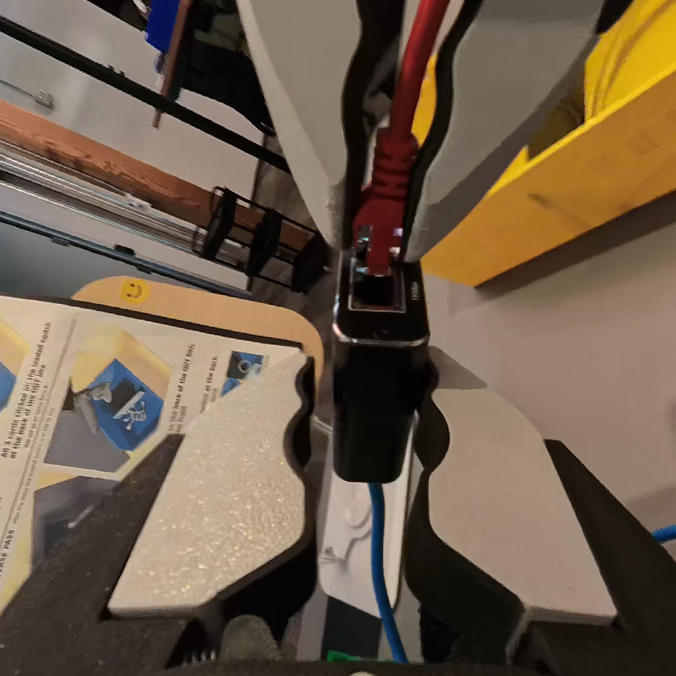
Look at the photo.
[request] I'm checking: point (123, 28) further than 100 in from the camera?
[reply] Yep.
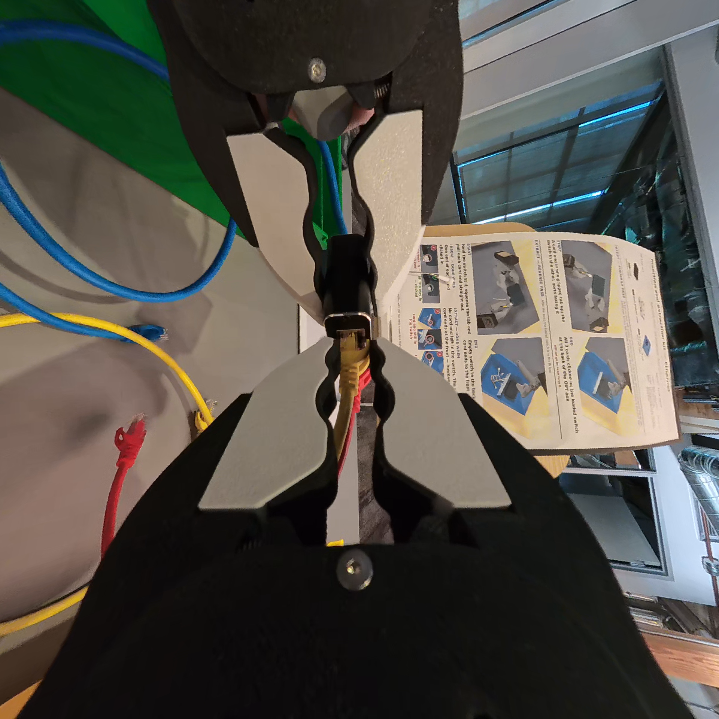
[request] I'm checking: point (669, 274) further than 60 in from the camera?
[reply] Yep.
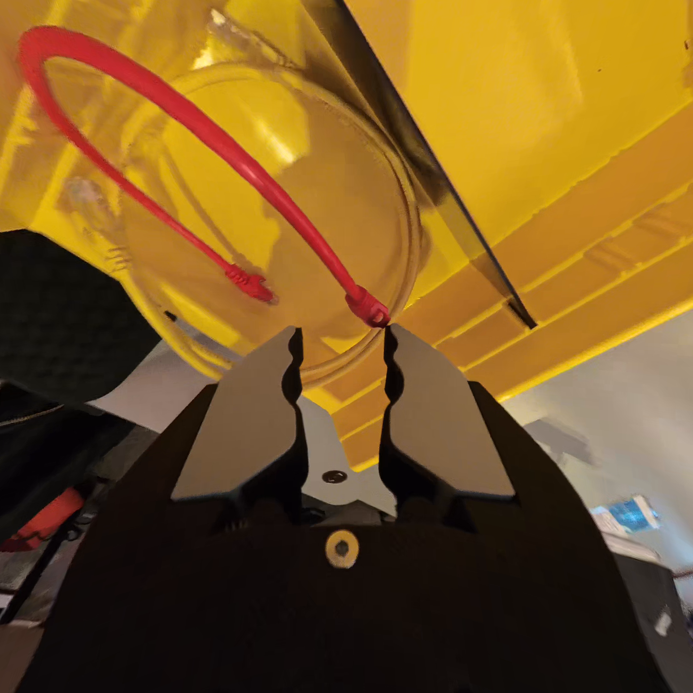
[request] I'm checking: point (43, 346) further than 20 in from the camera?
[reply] Nope.
